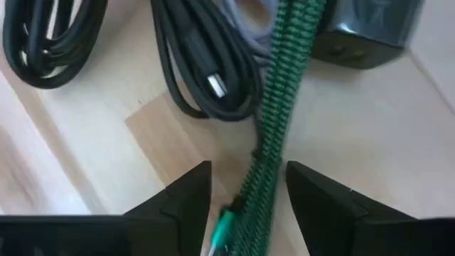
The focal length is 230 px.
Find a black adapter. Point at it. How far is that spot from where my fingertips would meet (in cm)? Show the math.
Where the fingertips would meet: pixel (250, 169), depth: about 10.9 cm
Black adapter: pixel (367, 25), depth: about 7.6 cm
Ahead = object depth - fingertip depth = 7.6 - 10.9 = -3.3 cm
Right of the fingertips: about 3.6 cm
Down from the fingertips: about -5.3 cm
Straight-line distance = sqrt(ahead^2 + right^2 + down^2) = sqrt((-3.3)^2 + 3.6^2 + (-5.3)^2) = 7.2 cm
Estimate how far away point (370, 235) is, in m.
0.053
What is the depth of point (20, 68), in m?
0.097
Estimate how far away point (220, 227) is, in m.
0.108
